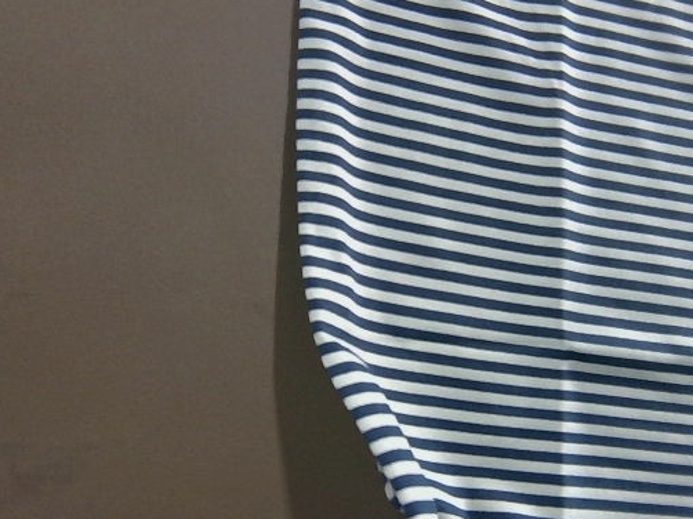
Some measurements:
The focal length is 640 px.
Looking at this photo, what's the depth of the point at x=111, y=302? In millimeters, please.
179 mm.
If you measured straight from the point at x=111, y=302 to the point at x=119, y=187 with a ruler, what would you get? In millimeters, please.
32 mm.
Quick one: depth of the point at x=239, y=365? In millimeters, please.
181 mm.
The point at x=116, y=407 is how far from the camera? In millimeters, please.
176 mm.
How far apart are the point at x=239, y=365 and the point at x=116, y=407 in real space, point to point? In millimeters, please.
34 mm.
